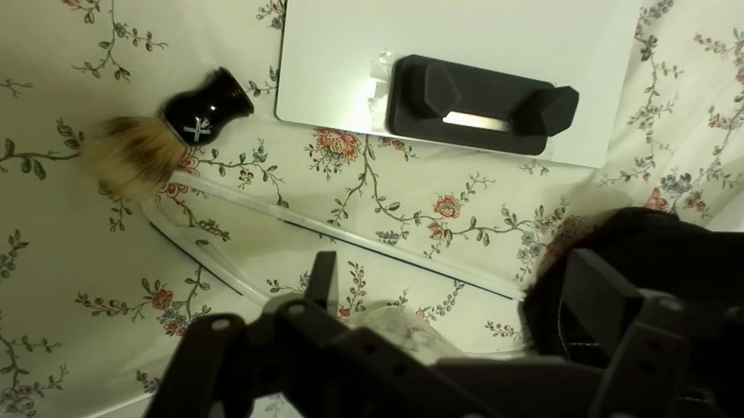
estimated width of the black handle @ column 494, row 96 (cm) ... 6.4
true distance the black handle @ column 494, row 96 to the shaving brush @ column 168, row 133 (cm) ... 24.9
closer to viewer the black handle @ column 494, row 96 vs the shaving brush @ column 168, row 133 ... shaving brush
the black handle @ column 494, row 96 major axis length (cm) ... 15.0
